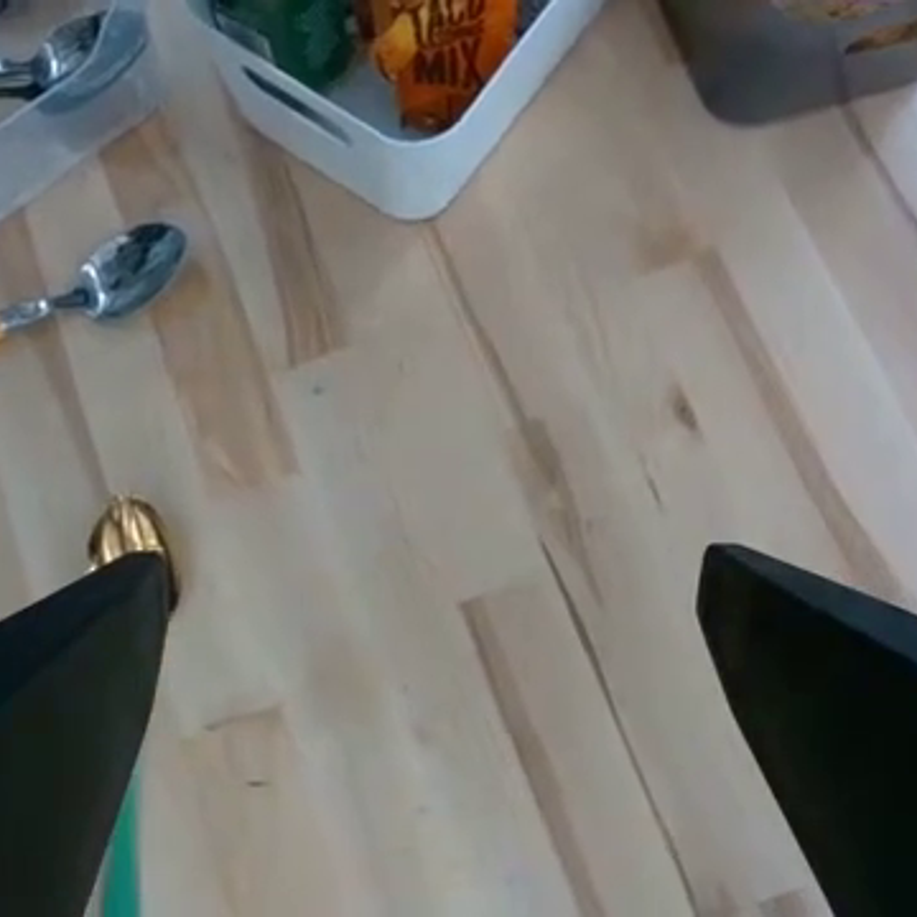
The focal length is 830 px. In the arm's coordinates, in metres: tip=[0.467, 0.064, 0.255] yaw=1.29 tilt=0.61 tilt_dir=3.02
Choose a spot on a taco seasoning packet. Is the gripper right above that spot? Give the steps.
Taco seasoning packet: at (444, 42)
Where the gripper would land: (464, 637)
Offset right in the image ≈ -0.003 m
Offset up in the image ≈ 0.240 m
Image right, in the arm's axes = (cos(yaw), sin(yaw)) = (cos(1.29), sin(1.29)) = (0.277, 0.961)
Image up, in the arm's axes = (-sin(yaw), cos(yaw)) = (-0.961, 0.277)
Move = offset right × image right + offset up × image up = -0.003 × (0.277, 0.961) + 0.240 × (-0.961, 0.277) = (-0.231, 0.064) m
Target = tip + move = (0.467, 0.064) + (-0.231, 0.064) = (0.236, 0.128) m
Length of the move = √((-0.231)² + 0.064²) = 0.240 m
Lined up (within 0.02 m)? 0.240 ≥ 0.02, so no
